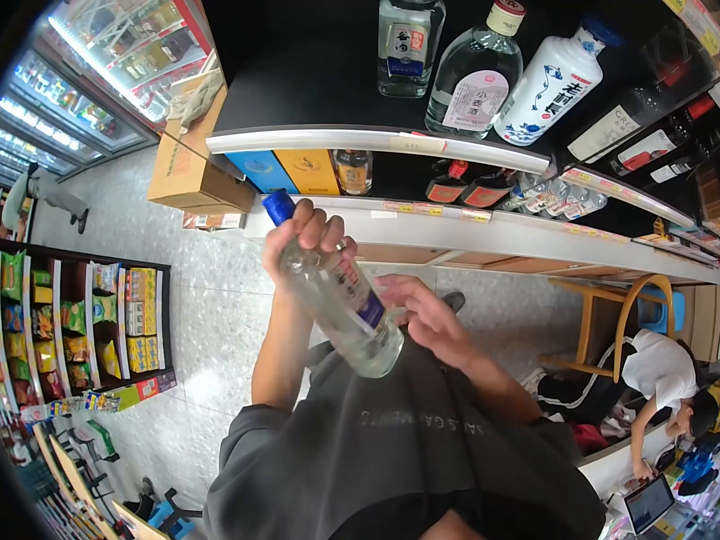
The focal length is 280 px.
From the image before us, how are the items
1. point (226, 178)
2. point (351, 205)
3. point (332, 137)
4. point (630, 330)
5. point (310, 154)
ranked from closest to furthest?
point (332, 137)
point (310, 154)
point (226, 178)
point (351, 205)
point (630, 330)

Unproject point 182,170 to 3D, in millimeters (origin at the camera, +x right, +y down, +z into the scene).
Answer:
(-386, -209, 474)

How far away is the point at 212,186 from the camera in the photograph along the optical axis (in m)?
0.496

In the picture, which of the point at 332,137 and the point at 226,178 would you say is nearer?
the point at 332,137

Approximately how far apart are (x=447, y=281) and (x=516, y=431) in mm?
1233

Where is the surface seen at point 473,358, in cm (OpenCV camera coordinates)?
(13.3, 10.7, 29.7)

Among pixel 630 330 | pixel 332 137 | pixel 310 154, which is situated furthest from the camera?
pixel 630 330

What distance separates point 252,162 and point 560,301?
1.745 metres

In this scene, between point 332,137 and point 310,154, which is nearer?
point 332,137

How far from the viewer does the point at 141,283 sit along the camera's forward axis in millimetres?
1228

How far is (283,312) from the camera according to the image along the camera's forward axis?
0.339 meters

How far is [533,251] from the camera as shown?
0.703 metres

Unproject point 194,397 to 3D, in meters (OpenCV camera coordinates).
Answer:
(-1.098, 0.811, 1.418)

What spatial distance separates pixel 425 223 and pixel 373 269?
0.822m

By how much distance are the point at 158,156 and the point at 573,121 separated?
822 millimetres

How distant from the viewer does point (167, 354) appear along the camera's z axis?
4.540 ft

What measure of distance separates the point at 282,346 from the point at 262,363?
5.5 cm

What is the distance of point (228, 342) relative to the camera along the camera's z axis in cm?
144.5

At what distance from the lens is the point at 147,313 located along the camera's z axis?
1.243 m

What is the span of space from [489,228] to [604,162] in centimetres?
38.0

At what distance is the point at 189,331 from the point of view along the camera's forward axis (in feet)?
4.858

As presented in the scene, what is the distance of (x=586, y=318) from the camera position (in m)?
0.997
